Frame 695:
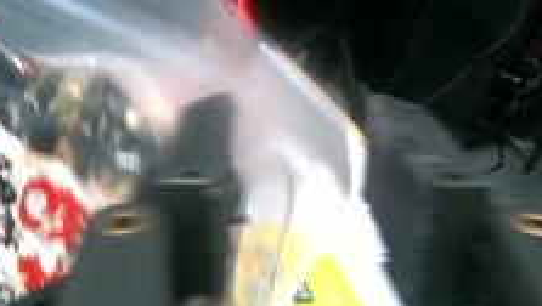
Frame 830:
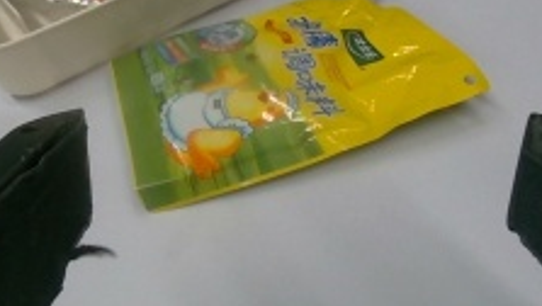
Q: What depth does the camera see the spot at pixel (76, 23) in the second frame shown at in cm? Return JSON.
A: {"result_cm": 32.2}
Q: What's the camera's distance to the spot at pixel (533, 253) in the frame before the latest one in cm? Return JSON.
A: {"result_cm": 6.5}
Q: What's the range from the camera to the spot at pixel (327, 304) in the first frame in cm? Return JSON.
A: {"result_cm": 45.4}
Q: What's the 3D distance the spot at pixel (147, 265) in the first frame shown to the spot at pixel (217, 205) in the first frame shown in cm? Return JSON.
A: {"result_cm": 1.5}
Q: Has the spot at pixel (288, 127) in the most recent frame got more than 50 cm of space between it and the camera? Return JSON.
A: {"result": false}
